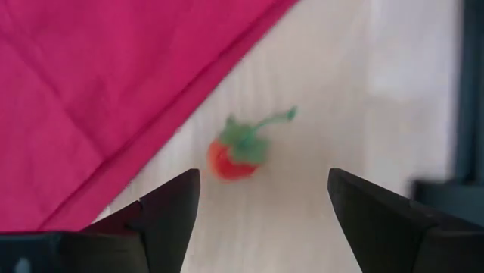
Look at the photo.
- remaining stroke from the fingertips to the red cloth near <113, 64>: 0.041 m
- the small red toy strawberry near <237, 150> from gripper fingertips: 0.030 m
- L/R of the red cloth near <113, 64> w.r.t. gripper: left
- Camera frame vertical offset sign from the gripper axis for the red cloth near <113, 64>: up
